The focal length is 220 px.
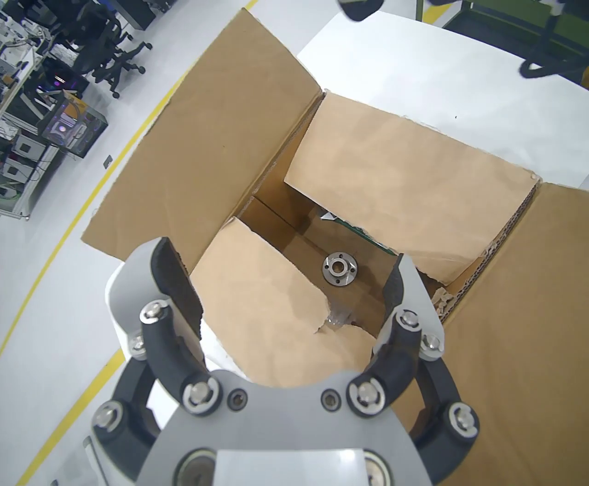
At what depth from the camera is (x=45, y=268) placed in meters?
2.007

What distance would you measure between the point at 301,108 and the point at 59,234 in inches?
113.07

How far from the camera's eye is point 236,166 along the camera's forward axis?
26.1cm

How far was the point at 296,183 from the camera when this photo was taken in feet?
0.961

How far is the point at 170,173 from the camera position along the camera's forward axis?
237 millimetres

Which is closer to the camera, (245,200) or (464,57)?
(245,200)

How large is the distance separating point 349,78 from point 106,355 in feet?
6.537

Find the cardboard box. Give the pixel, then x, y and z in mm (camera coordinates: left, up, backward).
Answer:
[220,138], at (74, 119, -243)

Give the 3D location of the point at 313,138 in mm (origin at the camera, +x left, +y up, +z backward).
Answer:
(-33, 133, -273)

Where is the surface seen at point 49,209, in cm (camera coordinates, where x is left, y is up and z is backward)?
(262.8, 39.8, -225.2)

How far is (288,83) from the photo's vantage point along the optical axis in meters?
0.246

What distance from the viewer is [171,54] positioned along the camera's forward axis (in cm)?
201.4

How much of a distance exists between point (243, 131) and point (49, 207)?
3293 mm

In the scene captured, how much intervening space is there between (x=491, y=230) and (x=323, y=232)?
0.792 feet

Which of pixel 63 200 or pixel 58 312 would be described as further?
pixel 63 200

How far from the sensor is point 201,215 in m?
0.266

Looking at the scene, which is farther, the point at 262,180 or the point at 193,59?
the point at 193,59

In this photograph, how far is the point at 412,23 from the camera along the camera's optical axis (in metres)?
0.417

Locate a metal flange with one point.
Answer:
(339, 269)
